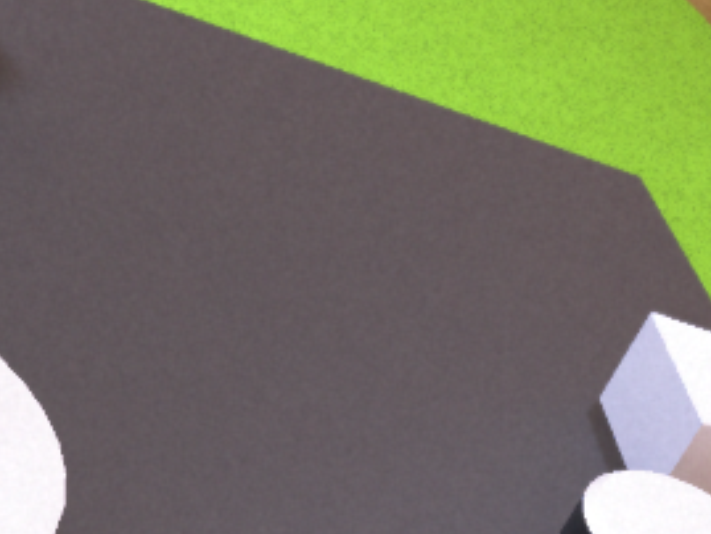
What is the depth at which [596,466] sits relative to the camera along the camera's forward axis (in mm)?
689

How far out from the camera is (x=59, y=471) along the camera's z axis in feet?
1.65

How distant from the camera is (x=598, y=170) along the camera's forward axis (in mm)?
985

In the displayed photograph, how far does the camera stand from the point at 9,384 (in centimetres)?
53.2

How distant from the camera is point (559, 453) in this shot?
685 mm

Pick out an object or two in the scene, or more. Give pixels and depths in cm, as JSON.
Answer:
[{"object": "box", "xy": [701, 416], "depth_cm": 65.4}]

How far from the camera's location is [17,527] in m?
0.48
